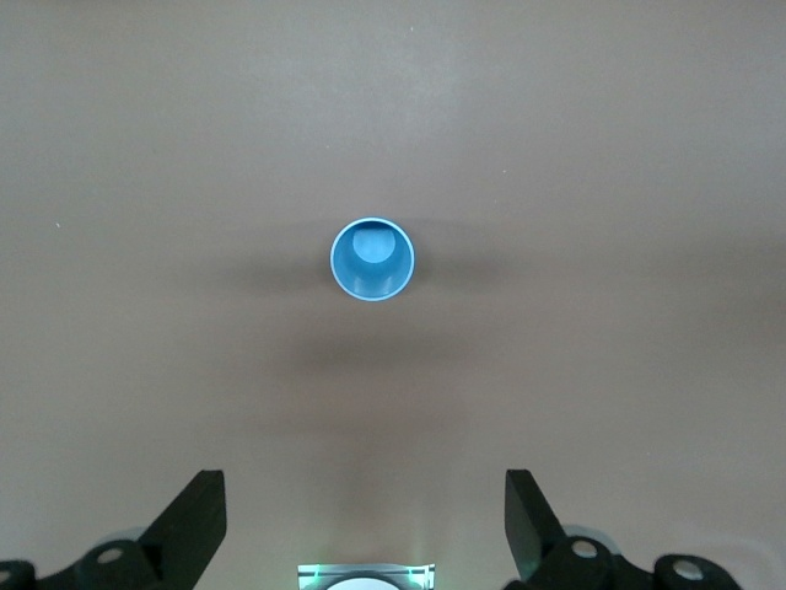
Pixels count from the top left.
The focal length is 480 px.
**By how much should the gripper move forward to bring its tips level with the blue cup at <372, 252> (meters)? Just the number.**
0.389

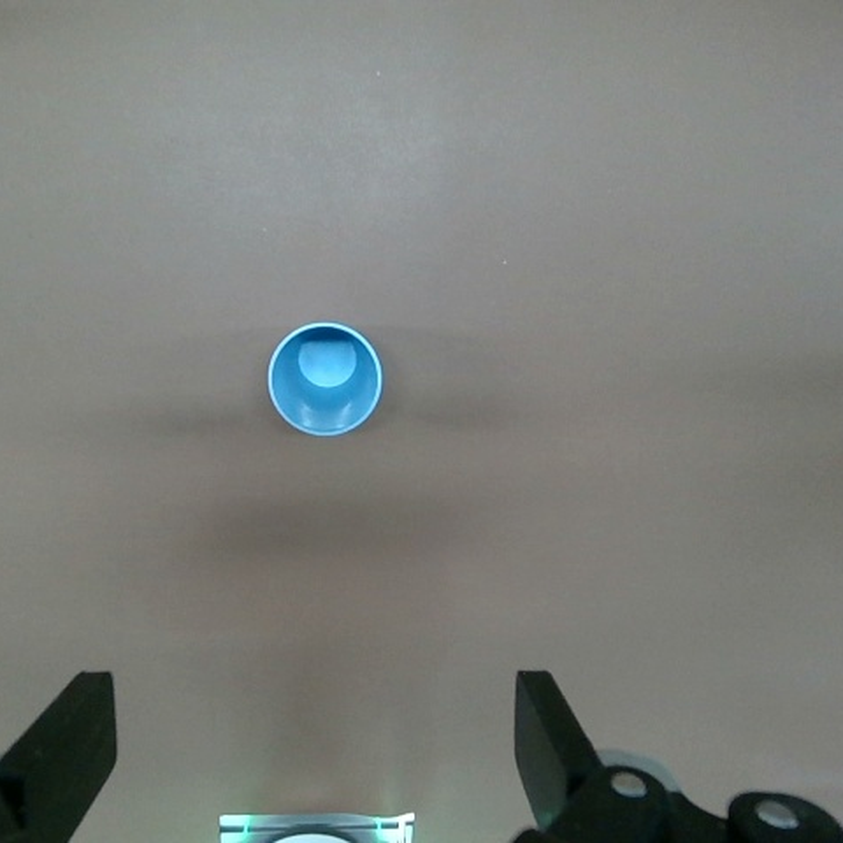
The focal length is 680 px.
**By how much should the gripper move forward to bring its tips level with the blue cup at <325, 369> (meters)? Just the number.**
0.411

